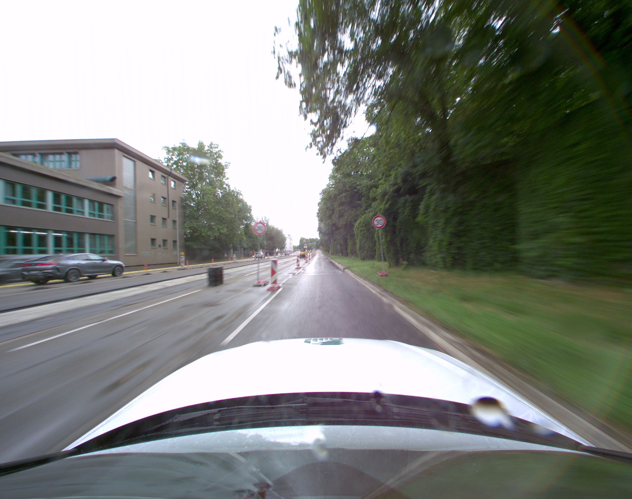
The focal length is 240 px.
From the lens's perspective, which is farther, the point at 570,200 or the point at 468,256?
the point at 468,256

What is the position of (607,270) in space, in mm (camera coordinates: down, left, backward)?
(470, -6225, -5133)

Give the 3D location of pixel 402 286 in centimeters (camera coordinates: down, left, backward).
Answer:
(127, -273, -790)

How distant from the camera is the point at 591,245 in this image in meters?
5.30

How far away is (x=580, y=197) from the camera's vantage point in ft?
18.3

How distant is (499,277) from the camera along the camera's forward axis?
7.10 m

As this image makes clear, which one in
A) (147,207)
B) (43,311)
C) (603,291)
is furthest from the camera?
(147,207)

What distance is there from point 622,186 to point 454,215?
482 cm

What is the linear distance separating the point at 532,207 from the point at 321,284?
25.7ft

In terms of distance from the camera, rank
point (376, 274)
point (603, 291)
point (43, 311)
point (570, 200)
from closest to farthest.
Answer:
point (603, 291) → point (570, 200) → point (43, 311) → point (376, 274)

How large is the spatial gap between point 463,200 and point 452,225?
1.19 meters

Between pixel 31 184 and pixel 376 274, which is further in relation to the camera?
pixel 31 184

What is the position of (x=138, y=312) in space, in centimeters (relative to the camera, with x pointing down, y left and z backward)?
(168, 476, -619)

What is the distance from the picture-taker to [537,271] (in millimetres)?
6565

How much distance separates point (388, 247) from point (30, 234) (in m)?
36.7

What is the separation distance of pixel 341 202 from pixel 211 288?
29.1 meters

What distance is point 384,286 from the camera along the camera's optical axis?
8569 mm

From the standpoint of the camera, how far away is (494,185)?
8772 mm

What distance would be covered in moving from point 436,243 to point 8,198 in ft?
111

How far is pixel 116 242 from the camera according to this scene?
101ft

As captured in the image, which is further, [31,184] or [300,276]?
[31,184]

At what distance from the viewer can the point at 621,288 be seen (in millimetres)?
4690

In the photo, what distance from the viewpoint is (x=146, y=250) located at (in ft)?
119
